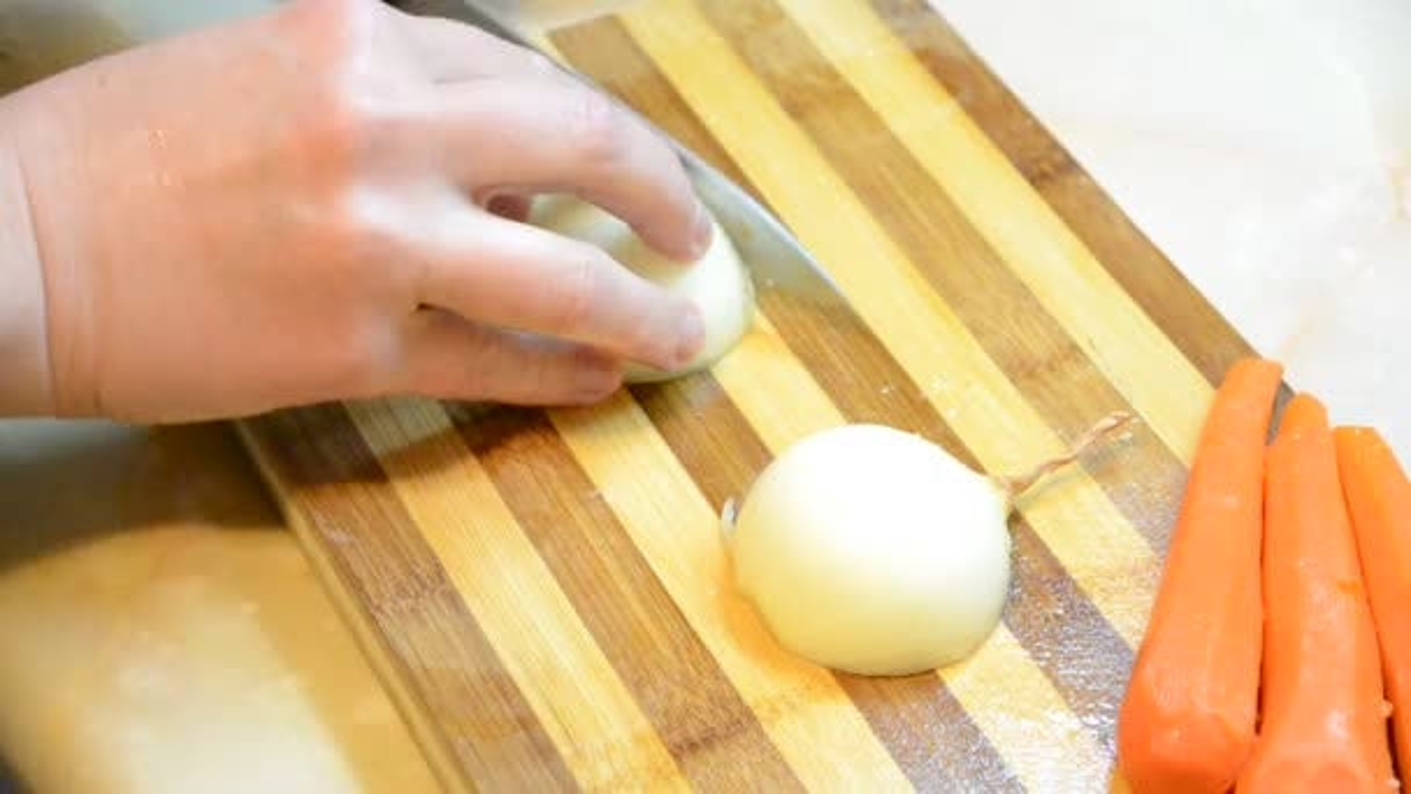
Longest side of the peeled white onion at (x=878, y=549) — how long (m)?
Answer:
0.100 m.
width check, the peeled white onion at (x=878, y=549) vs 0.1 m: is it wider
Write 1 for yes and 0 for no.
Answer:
0
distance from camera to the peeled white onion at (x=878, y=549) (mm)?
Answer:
565 mm.
